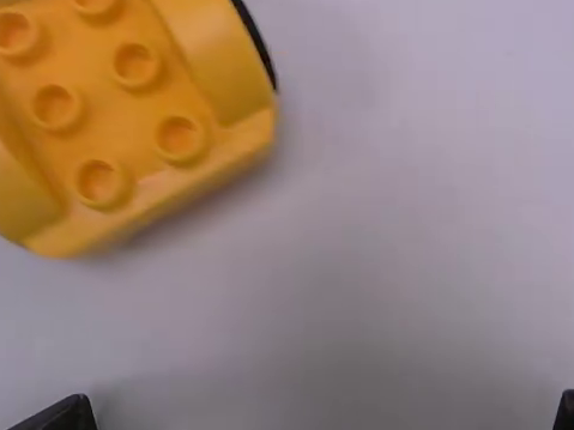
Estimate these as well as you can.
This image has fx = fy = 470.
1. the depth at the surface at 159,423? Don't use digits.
One hundred millimetres
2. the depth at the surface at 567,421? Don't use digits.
Eighty-three millimetres
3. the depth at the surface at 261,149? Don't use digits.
Ninety-two millimetres
